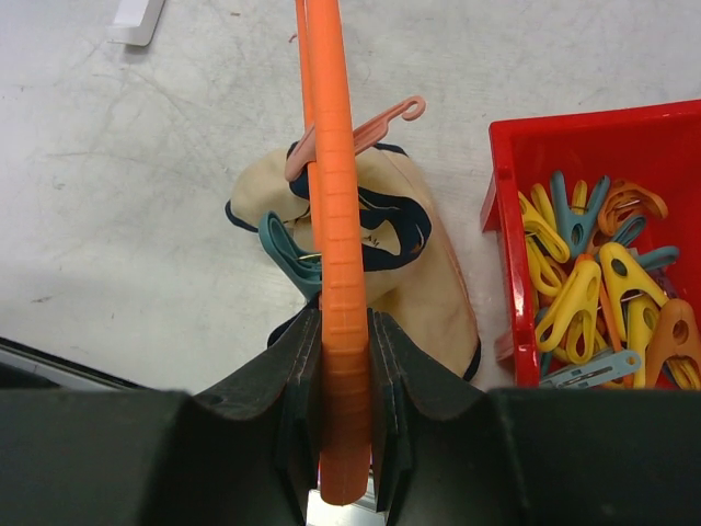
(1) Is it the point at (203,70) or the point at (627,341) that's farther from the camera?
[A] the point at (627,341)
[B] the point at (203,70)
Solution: [B] the point at (203,70)
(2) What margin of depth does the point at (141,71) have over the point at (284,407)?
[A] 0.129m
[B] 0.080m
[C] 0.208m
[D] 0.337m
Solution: [D] 0.337m
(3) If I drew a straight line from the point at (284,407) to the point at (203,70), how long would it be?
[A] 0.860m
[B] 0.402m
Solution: [B] 0.402m
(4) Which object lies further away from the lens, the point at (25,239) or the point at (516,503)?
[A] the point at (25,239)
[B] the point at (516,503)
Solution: [A] the point at (25,239)
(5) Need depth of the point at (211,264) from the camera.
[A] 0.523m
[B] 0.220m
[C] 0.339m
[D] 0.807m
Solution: [C] 0.339m
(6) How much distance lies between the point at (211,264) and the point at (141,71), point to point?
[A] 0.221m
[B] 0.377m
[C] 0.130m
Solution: [A] 0.221m
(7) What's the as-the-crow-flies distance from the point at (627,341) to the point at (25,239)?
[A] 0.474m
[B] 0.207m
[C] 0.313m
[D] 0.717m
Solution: [A] 0.474m
